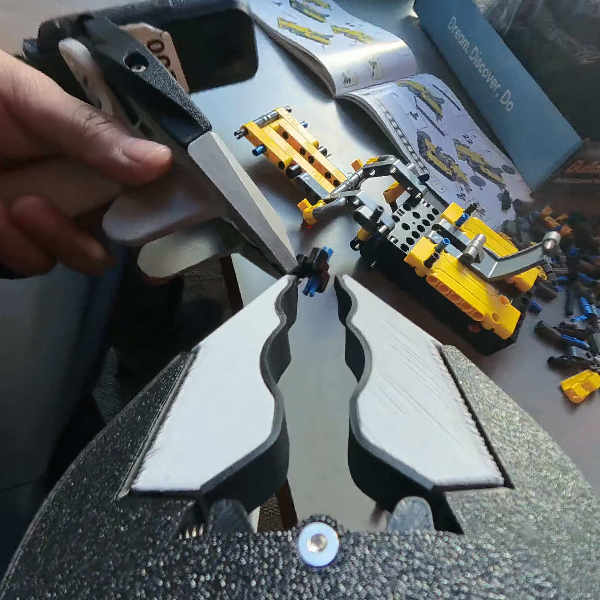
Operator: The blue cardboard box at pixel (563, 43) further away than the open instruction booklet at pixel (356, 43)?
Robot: no
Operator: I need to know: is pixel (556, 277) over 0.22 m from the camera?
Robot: yes
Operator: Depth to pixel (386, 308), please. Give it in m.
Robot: 0.112 m
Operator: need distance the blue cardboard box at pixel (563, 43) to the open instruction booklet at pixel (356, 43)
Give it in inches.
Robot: 7.0 in
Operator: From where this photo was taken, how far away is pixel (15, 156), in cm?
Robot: 16.3 cm
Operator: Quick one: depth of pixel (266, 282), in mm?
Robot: 208 mm
